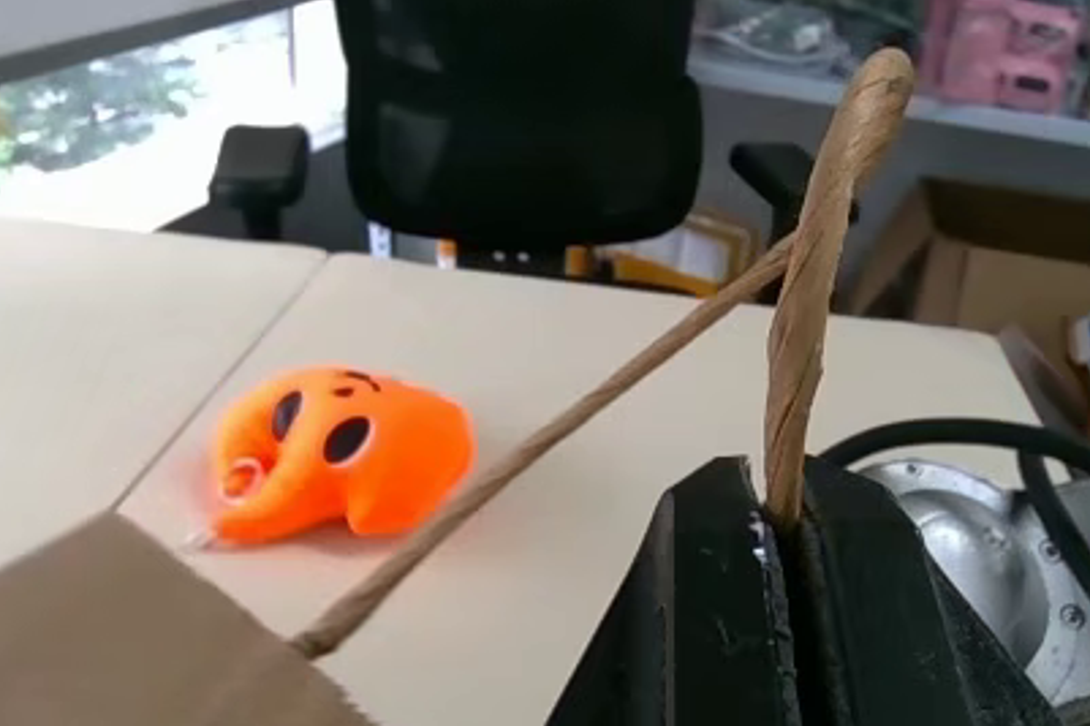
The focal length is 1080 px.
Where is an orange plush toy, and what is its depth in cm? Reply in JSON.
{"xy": [330, 444], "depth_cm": 39.2}
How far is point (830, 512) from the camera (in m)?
0.080
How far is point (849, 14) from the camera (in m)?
1.496
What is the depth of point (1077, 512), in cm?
24.2
